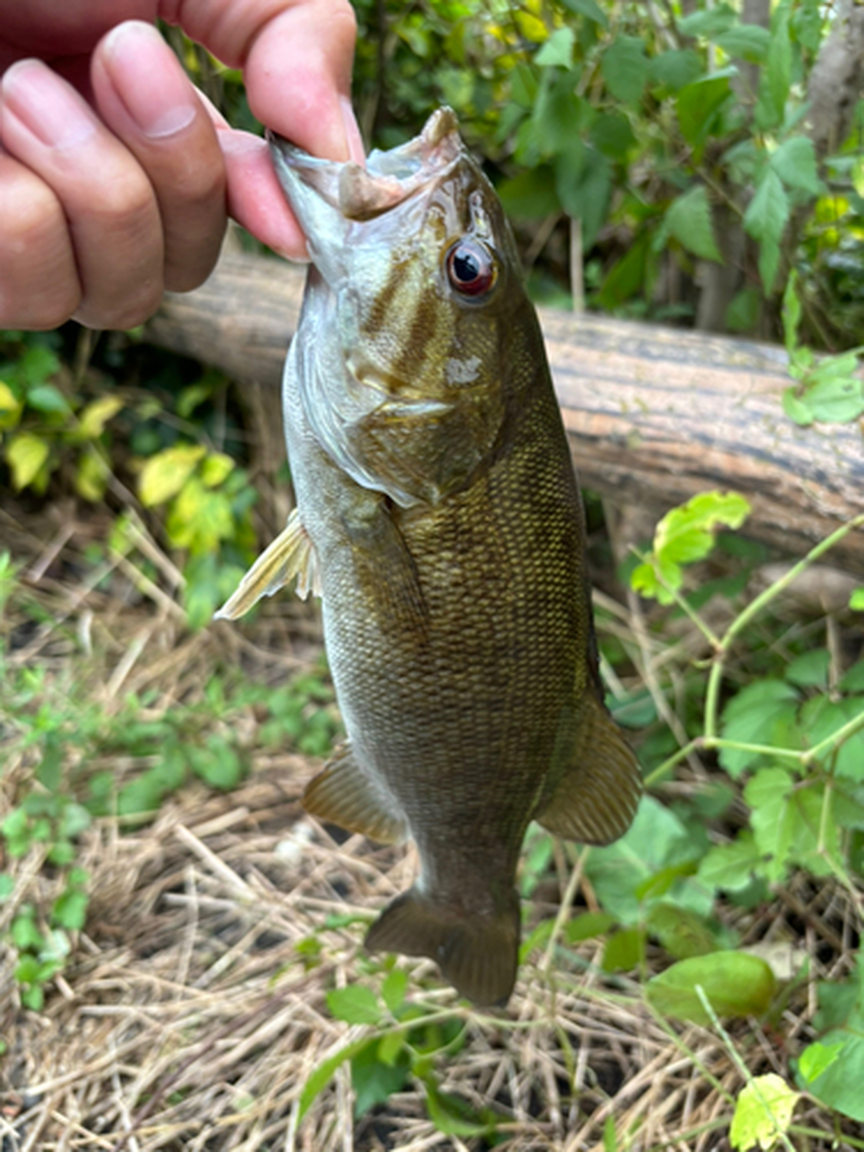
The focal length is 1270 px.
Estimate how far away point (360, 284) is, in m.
0.354
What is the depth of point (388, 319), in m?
0.357
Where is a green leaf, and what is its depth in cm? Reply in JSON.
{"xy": [717, 987], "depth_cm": 46.0}
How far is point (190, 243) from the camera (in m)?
0.383
